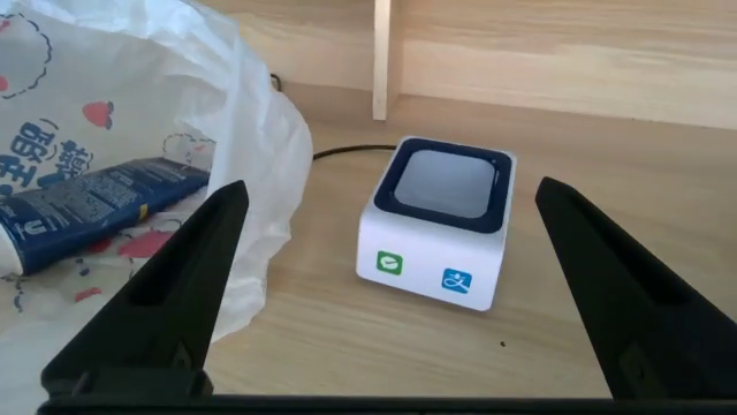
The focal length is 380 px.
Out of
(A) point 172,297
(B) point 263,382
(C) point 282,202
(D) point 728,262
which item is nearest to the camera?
(A) point 172,297

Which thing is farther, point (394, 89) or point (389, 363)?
point (394, 89)

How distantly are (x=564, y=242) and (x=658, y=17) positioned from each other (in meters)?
0.473

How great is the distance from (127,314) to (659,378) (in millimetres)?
100

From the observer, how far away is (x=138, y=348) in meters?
0.064

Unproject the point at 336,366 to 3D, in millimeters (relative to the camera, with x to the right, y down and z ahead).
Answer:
(-18, 94, 222)

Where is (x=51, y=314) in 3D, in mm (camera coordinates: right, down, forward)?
(-201, 68, 239)

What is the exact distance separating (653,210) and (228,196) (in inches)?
15.33

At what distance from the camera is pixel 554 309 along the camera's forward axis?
10.12 inches

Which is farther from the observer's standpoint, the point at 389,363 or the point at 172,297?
the point at 389,363

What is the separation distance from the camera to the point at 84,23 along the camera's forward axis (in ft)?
0.942

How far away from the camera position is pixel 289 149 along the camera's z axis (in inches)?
10.33

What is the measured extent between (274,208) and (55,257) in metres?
0.166

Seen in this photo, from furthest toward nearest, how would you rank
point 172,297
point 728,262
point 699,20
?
1. point 699,20
2. point 728,262
3. point 172,297

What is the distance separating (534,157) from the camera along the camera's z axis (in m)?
0.416

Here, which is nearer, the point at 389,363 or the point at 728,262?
the point at 389,363

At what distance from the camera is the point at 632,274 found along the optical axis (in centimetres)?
8.2

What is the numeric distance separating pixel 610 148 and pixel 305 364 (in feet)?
1.367

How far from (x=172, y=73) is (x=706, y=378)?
15.91 inches

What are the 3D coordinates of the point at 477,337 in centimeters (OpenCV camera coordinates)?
(7.0, 8.2, 23.9)

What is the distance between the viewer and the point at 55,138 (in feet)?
1.071

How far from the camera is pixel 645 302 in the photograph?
7.4cm

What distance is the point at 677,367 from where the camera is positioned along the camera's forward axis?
66 mm
